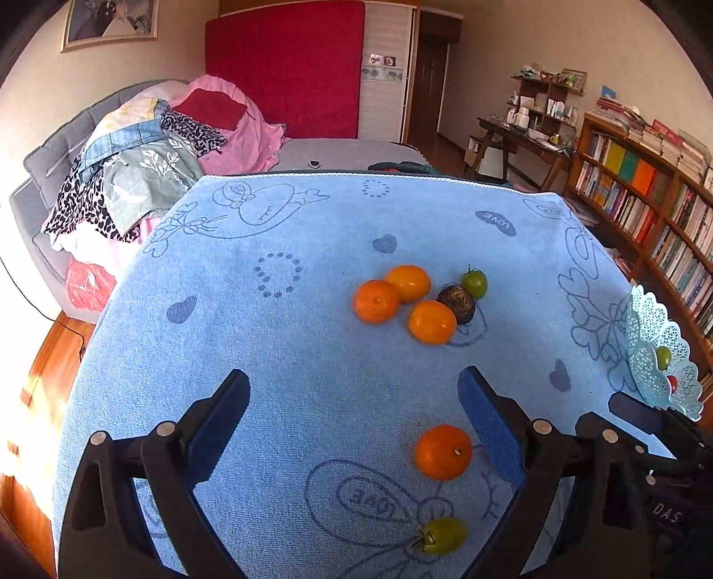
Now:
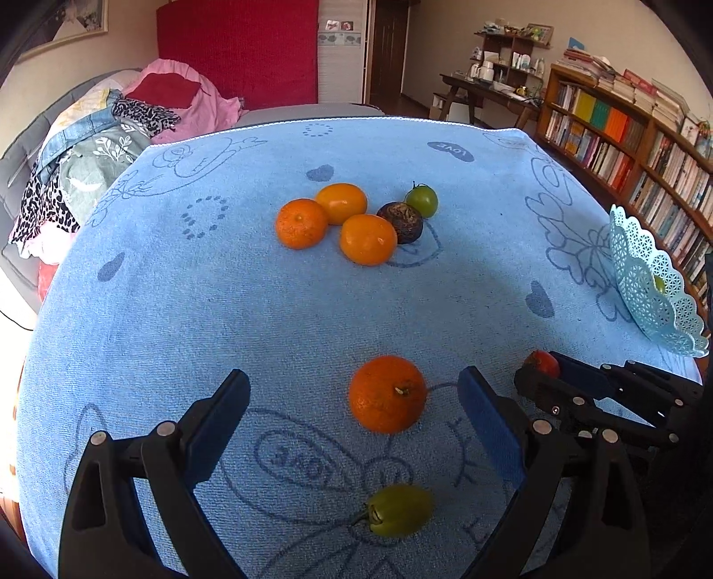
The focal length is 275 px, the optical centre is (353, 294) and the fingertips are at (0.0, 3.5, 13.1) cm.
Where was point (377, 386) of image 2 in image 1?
[435, 446]
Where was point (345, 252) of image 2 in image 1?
[412, 331]
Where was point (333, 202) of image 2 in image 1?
[403, 283]
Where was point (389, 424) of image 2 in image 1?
[440, 474]
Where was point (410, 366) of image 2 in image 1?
[462, 433]
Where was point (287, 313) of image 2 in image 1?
[365, 382]
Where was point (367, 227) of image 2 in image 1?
[434, 314]
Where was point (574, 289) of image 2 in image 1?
[590, 364]
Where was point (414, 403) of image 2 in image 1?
[460, 460]
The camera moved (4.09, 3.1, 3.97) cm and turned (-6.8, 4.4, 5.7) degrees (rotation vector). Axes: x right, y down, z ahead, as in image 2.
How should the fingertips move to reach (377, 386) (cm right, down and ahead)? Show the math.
Match in image 1: (435, 446)
Lens distortion: too large to triangulate
Estimated depth ≈ 11.9 cm
Right of the camera ≈ 1.1 cm
Down from the camera ≈ 4.2 cm
From the fingertips = (right, down, depth) − fingertips = (1.1, 4.2, 11.9) − (0.0, 3.5, 13.1) = (1.1, 0.7, -1.2) cm
Would closing now pinch that exact spot? yes
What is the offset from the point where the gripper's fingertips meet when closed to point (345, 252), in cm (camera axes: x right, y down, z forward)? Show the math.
Match in image 1: (412, 331)
Lens distortion: small
With the camera's turn undone = (412, 331) rotated by (6.8, -4.4, -5.7) degrees = (392, 293)
Disparity in x = 392 − 345 = 47 px
Pixels from centre = 392 − 353 = 39 px
Depth = (focal length × move right − pixels from centre × move ahead) / disparity = (275 × 4.09 − 39 × 3.97) / 47 = (1124.75 − 154.83) / 47 = 969.92 / 47 = 20.6 cm
Right of the camera = (x − centre x) × depth / focal length = (345 − 353) × 20.6 / 275 = -0.6 cm
Down from the camera = (y − centre y) × depth / focal length = (252 − 294) × 20.6 / 275 = -3.1 cm
From the fingertips = (right, down, depth) − fingertips = (-0.6, -3.1, 20.6) − (0.0, 3.5, 13.1) = (-0.6, -6.6, 7.5) cm
Would closing now pinch that exact spot? no
